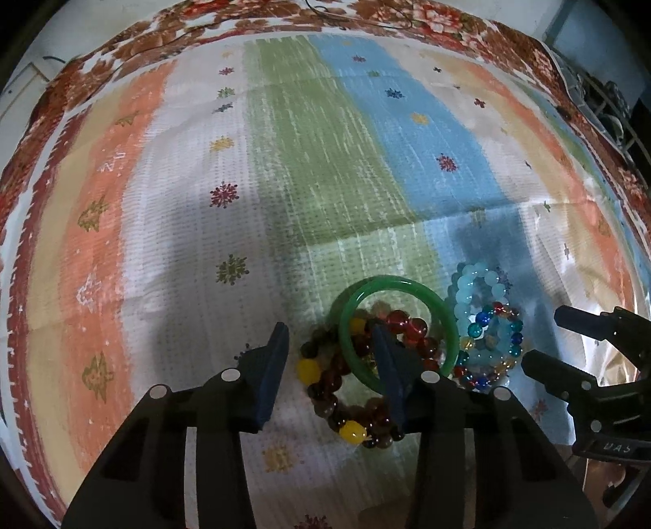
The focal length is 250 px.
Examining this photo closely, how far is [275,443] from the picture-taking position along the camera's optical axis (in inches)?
4.49

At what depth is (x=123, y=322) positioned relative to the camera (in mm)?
125

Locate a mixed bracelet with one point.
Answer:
(494, 346)

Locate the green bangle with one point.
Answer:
(397, 285)

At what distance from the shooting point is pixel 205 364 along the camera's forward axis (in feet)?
0.412

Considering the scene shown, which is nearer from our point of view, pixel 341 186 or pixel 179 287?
pixel 179 287

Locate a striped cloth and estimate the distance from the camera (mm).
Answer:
(309,171), 179 mm

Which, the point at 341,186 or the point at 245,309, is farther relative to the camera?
the point at 341,186

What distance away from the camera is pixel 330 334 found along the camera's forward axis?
0.458 ft

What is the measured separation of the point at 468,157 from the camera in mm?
207

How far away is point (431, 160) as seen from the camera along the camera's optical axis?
0.197 m

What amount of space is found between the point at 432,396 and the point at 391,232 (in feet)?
0.393

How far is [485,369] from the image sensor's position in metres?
0.140

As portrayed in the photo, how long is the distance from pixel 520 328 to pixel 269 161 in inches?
8.98

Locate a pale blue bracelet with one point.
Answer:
[482,281]

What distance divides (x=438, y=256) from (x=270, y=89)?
241mm

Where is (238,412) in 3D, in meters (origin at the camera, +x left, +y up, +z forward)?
(0.026, -0.041, 0.060)

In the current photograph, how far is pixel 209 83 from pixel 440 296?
0.339 meters

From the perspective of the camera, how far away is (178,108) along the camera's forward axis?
20.0 centimetres

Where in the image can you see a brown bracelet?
[326, 391]

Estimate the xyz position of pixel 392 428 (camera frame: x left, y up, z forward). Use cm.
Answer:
(-3.5, -9.1, 11.8)

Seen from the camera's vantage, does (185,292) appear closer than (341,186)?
Yes
